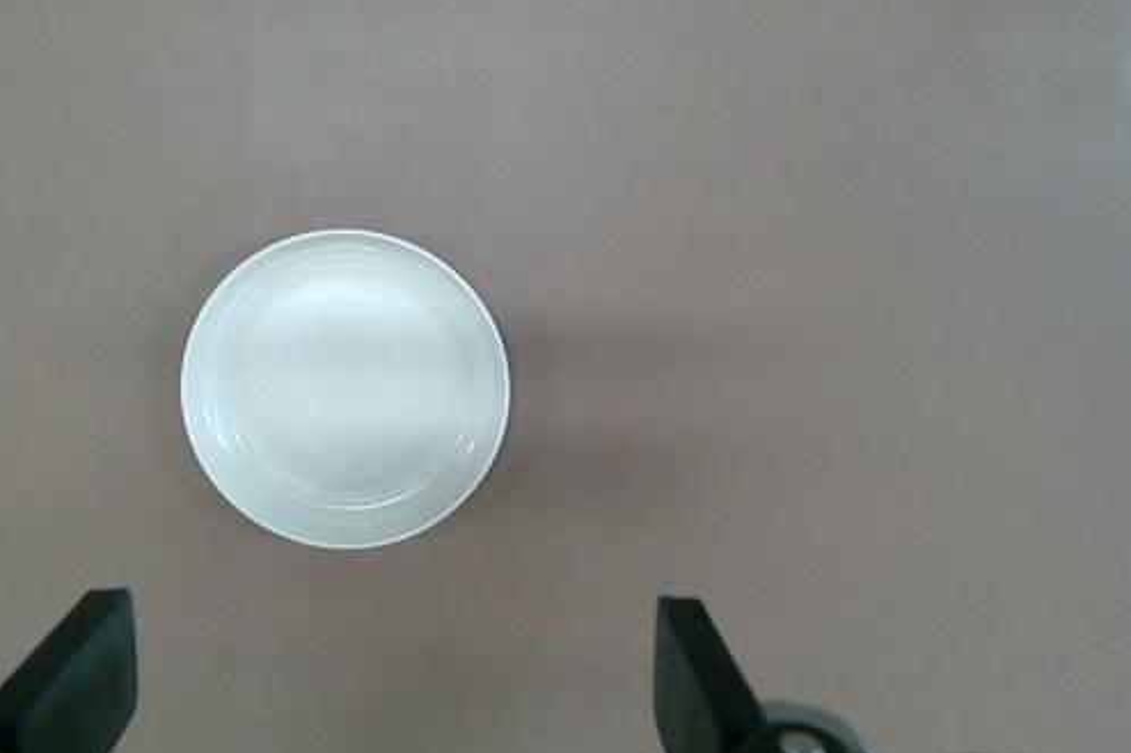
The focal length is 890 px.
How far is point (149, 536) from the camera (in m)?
0.57
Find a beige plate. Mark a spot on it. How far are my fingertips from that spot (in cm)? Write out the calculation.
Where the fingertips would meet: at (402, 614), depth ≈ 16.4 cm
Beige plate: at (344, 390), depth ≈ 55.9 cm
Ahead = object depth − fingertip depth = 55.9 − 16.4 = 39.5 cm
Right of the fingertips ≈ -6.3 cm
Down from the fingertips ≈ 0.2 cm
Total distance = √(ahead² + right² + down²) = √(39.5² + (-6.3)² + 0.2²) = 40.0 cm
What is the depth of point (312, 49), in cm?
53.3
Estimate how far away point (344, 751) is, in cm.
59.2
